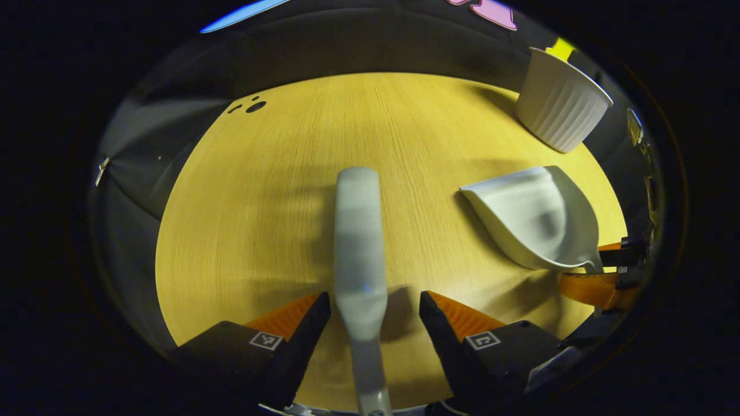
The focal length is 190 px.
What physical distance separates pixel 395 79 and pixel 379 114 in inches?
8.01

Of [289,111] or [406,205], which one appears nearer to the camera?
[406,205]

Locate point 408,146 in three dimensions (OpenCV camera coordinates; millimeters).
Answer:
(52, -95, 242)

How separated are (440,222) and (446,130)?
177mm

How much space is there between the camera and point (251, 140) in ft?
0.892

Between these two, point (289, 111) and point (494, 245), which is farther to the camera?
point (289, 111)

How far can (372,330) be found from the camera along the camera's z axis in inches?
3.82

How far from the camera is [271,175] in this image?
229mm

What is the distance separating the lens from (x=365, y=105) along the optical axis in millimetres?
297

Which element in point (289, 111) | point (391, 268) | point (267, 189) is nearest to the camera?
point (391, 268)

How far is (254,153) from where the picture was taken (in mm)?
253

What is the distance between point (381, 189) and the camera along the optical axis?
21.1 cm

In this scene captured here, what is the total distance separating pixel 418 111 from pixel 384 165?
16.1 centimetres

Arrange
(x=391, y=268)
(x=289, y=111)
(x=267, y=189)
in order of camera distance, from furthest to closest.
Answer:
(x=289, y=111), (x=267, y=189), (x=391, y=268)

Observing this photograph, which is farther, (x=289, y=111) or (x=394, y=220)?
(x=289, y=111)

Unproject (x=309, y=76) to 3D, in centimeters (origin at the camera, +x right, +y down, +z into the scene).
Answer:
(-16.6, -41.1, 38.5)

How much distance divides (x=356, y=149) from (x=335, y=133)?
0.054 meters

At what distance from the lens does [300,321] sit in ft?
0.286

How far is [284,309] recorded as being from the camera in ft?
0.322

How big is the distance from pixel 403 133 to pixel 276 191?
0.649 ft

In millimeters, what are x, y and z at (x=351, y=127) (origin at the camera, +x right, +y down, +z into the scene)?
(-28, -138, 266)

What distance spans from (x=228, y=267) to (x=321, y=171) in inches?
7.07

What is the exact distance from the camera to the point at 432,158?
23.1 centimetres
